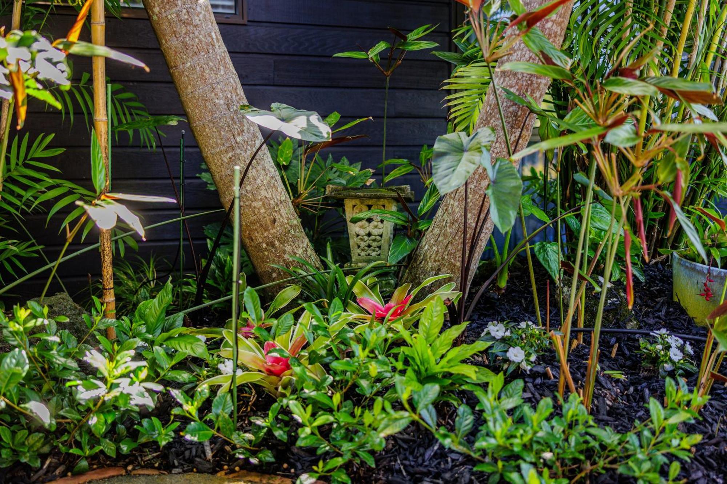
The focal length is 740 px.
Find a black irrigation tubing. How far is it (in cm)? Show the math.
Position in the image: (634, 332)
Edge pixels: (570, 329), (706, 338)
Span in the image = √((706 - 570)² + (338 - 329)²) = 136 px
Actual span ≈ 48.2 cm
Depth = focal length × actual span / span in the image = 740 × 48.2 / 136 = 262.3 cm
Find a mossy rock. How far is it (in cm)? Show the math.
Position in the image: (610, 309)
Edge pixels: (562, 290), (639, 324)
Span in the image = √((639 - 562)² + (324 - 290)²) = 84 px
Actual span ≈ 35.1 cm
Depth = focal length × actual span / span in the image = 740 × 35.1 / 84 = 309.2 cm
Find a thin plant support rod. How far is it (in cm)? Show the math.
Position in the image: (236, 292)
Edge pixels: (236, 166), (236, 425)
Span in the image = 425 - 166 = 259 px
Actual span ≈ 69.6 cm
Depth = focal length × actual span / span in the image = 740 × 69.6 / 259 = 198.9 cm
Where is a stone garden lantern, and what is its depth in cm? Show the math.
Position in the image: (373, 226)
Edge pixels: (368, 263), (370, 188)
Span in the image = √((370 - 368)² + (263 - 188)²) = 75 px
Actual span ≈ 34.0 cm
Depth = focal length × actual span / span in the image = 740 × 34.0 / 75 = 335.5 cm
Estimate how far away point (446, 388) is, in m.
2.287
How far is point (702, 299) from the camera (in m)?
3.049
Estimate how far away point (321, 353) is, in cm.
231.6
